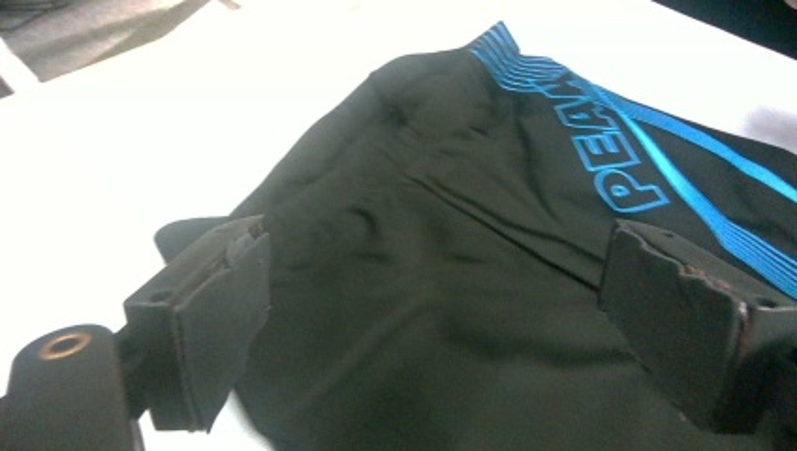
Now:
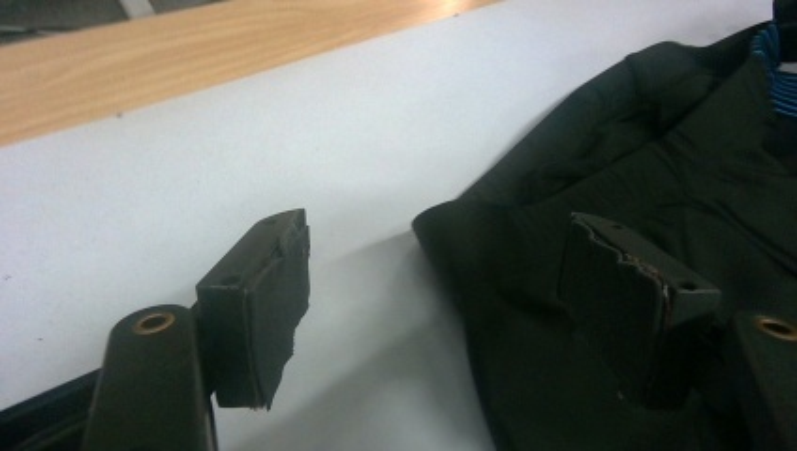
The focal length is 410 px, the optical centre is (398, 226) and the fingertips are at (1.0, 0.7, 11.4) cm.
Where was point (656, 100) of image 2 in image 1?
[395, 103]
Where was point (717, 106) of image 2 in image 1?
[442, 96]
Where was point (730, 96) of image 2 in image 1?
[454, 87]
